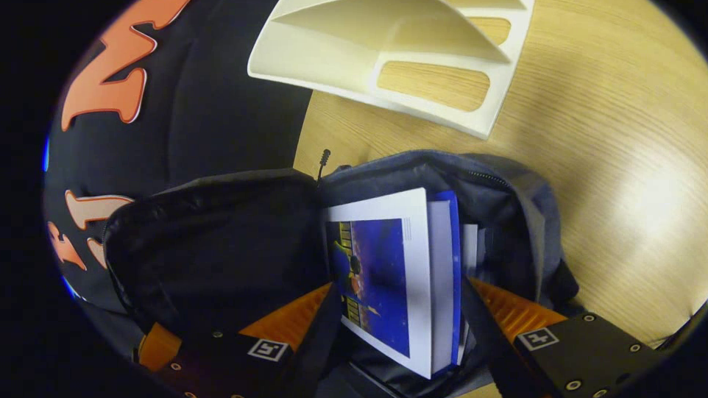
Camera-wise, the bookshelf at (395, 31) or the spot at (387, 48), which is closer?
the bookshelf at (395, 31)
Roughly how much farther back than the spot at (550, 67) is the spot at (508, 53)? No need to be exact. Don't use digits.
twenty-nine millimetres
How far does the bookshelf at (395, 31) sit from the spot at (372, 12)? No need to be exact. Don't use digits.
forty-seven millimetres
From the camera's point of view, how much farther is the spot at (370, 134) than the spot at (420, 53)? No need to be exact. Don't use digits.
one hundred twelve millimetres
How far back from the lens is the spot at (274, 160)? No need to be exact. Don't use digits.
five hundred seventy-four millimetres
